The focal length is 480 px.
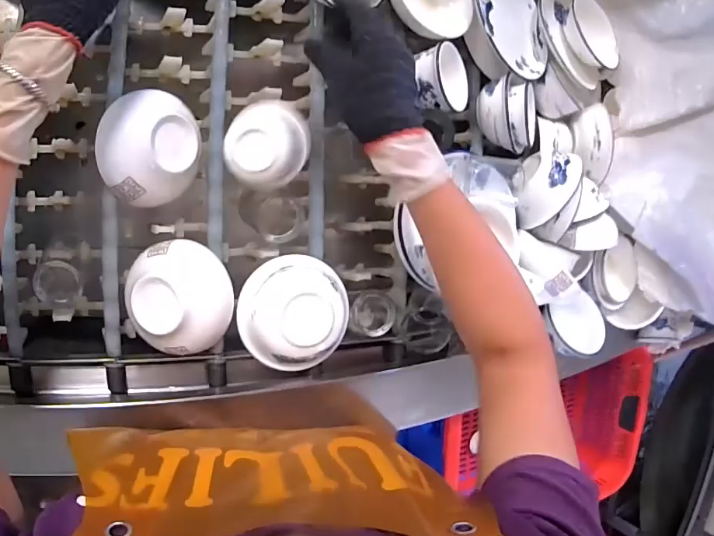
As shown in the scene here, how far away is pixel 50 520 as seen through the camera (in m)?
0.19

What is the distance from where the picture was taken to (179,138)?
1.277ft

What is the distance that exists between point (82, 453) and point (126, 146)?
252 millimetres

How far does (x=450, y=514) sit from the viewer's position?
249 millimetres

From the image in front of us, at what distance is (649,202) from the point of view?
574mm

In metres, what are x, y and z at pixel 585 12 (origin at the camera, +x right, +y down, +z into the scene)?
(0.321, -0.336, 0.531)

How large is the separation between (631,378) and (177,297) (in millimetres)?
956

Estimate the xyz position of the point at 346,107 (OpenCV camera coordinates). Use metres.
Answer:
(-0.007, -0.132, 0.381)

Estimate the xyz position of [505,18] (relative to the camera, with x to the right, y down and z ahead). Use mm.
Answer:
(190, -301, 512)

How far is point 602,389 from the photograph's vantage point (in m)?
0.98

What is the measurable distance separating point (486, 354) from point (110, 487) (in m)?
0.30

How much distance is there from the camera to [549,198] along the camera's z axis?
508 mm

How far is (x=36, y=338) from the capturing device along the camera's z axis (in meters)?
0.86

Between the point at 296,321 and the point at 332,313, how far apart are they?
0.118ft

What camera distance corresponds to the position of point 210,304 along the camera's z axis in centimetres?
40.8

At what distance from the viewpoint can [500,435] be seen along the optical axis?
32.1cm

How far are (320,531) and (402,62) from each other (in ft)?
1.13
